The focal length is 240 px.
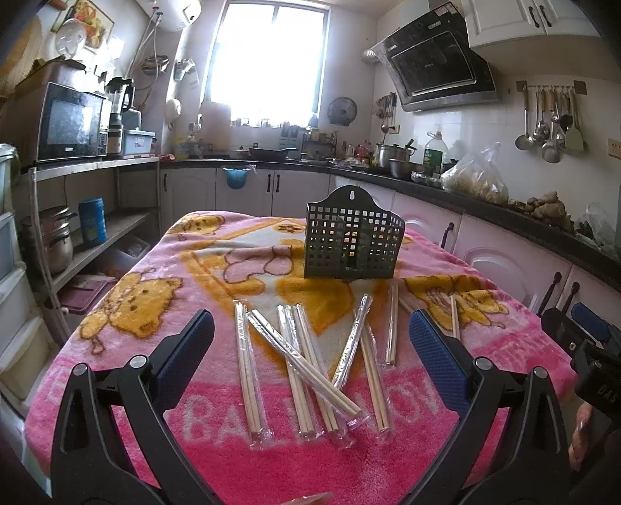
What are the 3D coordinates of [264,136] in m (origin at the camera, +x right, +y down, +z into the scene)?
(-0.417, -1.025, 2.010)

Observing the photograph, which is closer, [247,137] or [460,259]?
[460,259]

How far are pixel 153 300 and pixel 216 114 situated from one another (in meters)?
2.057

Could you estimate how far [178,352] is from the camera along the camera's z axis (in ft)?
0.235

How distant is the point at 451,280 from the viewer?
1.421 feet

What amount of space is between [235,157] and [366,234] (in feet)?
5.683

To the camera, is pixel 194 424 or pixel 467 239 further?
pixel 467 239

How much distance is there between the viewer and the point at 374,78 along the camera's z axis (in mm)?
1992

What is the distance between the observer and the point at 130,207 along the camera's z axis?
137.8cm

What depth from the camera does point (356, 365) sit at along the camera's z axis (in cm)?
24.0

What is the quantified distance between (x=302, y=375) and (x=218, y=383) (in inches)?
3.32

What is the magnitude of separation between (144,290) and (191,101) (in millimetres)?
2101

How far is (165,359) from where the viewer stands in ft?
0.218

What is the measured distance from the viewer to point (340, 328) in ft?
0.986

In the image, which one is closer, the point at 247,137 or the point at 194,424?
the point at 194,424

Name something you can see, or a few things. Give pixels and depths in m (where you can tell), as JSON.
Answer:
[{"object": "pink cartoon blanket", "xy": [135, 310], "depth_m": 0.265}, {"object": "microwave", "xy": [70, 125]}, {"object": "dark perforated utensil basket", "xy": [351, 240], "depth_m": 0.420}]

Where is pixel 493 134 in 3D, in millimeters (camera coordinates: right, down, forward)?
(978, -604, 892)

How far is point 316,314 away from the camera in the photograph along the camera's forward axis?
1.075 ft
